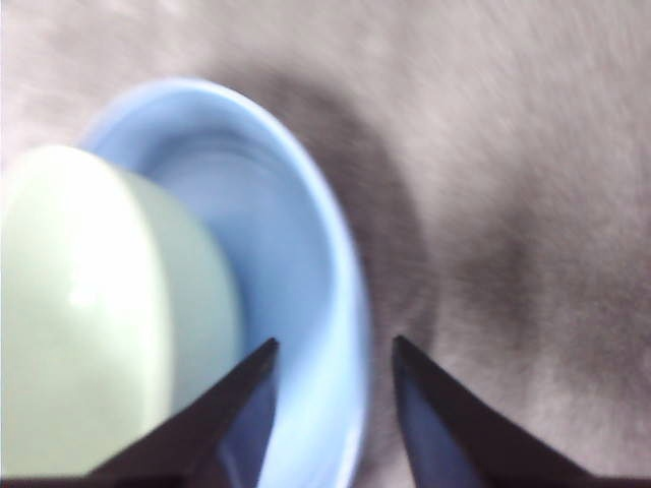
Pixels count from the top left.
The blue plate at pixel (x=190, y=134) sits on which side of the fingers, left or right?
left

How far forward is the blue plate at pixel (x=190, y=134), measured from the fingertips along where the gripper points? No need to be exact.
10cm

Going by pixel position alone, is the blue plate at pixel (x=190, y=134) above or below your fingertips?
above

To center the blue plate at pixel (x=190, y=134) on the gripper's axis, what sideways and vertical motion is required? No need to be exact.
6cm to the left, 4cm up

